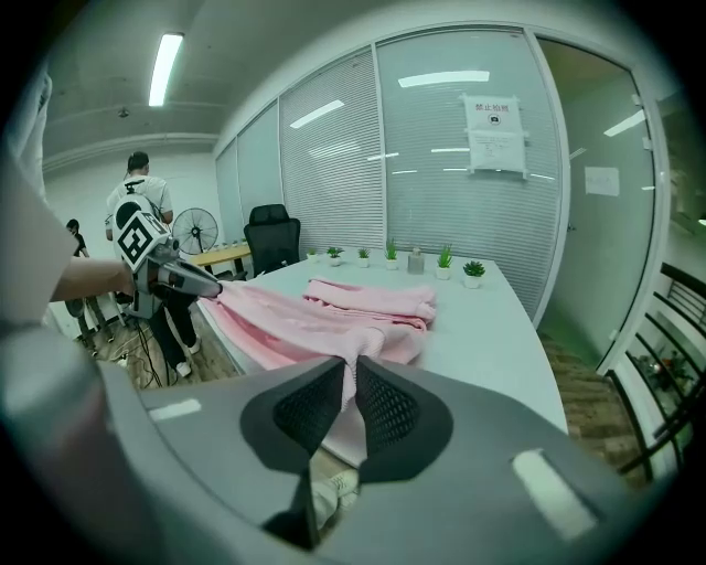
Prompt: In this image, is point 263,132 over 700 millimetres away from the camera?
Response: Yes

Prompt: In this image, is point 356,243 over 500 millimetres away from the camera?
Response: Yes

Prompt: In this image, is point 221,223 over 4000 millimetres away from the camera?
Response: No

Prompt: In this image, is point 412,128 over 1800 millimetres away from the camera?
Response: No

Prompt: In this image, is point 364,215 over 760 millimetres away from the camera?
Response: Yes

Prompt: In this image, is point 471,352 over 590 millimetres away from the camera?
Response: No

